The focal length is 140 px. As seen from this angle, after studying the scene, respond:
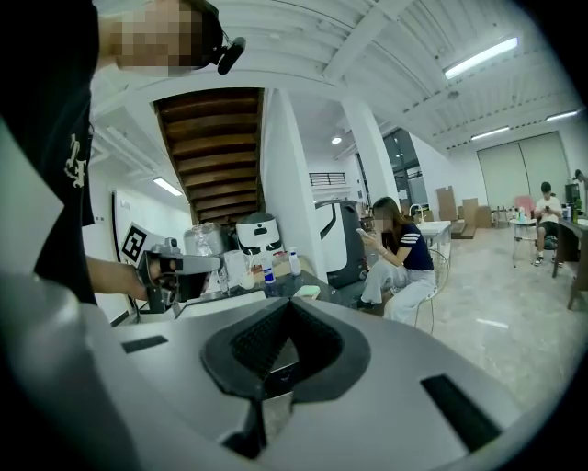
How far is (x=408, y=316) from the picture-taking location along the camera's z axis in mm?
722

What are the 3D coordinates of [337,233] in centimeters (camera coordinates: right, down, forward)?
(50.7, 1.3, 154.9)

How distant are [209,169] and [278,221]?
1.349 meters

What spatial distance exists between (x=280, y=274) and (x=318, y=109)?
18.799ft

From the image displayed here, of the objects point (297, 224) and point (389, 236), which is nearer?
point (389, 236)

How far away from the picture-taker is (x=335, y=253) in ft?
5.035

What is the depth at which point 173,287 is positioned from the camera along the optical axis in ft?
0.648

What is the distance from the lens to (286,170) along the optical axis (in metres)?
1.405

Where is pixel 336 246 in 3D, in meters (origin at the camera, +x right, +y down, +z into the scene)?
(0.495, 0.160, 1.540)

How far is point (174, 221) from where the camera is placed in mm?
3390

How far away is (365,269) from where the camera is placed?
1618mm

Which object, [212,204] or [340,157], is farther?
[340,157]

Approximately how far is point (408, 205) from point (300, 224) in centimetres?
634.2

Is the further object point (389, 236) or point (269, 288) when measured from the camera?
point (389, 236)

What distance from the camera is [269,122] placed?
5.250 ft

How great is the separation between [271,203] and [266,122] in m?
1.271

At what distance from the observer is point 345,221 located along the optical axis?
5.194 ft

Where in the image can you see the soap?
[308,292]
